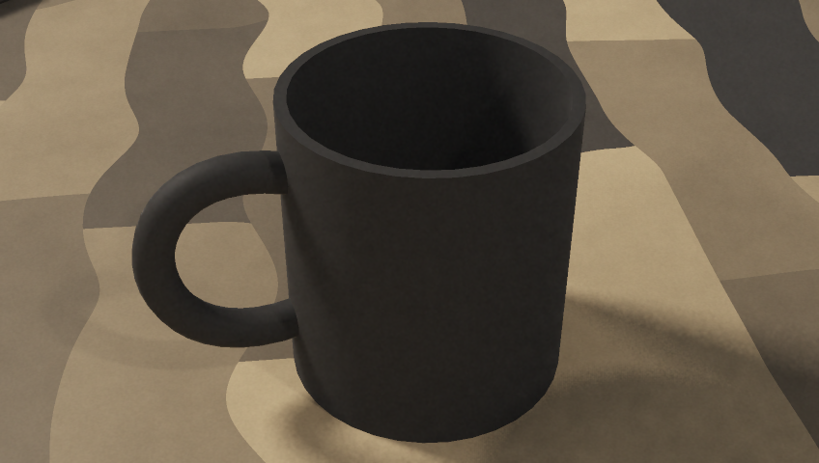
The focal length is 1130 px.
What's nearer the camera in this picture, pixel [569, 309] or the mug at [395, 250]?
The mug at [395, 250].
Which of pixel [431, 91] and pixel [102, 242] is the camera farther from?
Pixel [102, 242].
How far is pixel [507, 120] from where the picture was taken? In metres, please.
About 0.295 m.
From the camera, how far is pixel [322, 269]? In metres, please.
About 0.259 m.
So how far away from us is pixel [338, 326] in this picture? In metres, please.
About 0.265 m.
